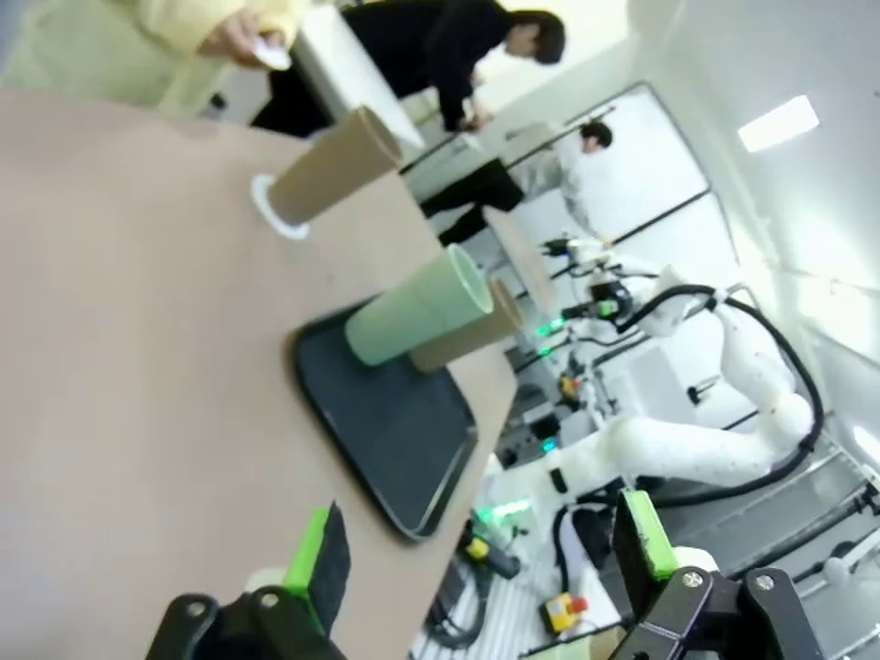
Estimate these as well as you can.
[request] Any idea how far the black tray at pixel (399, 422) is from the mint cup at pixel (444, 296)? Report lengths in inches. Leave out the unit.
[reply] 6.7
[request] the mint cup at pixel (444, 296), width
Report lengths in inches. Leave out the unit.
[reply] 2.7
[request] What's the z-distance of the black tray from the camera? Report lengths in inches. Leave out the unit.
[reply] 23.5
